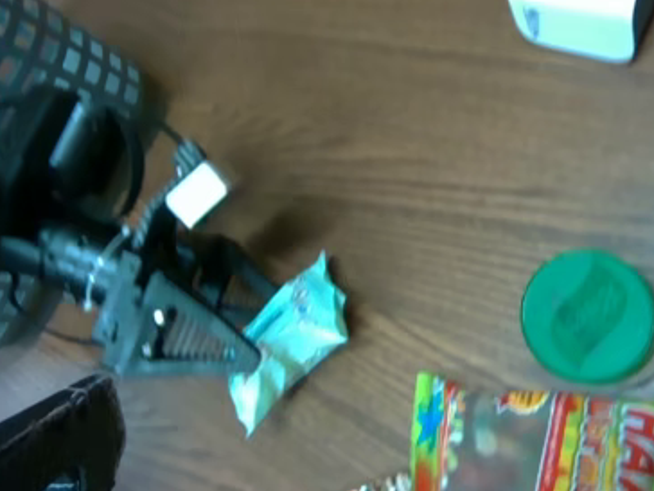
alignment offset from the gripper axis to the packet at column 541, row 455 (cm)	7 right, 18 down
tool tip to the packet at column 541, row 455 along axis (cm)	15
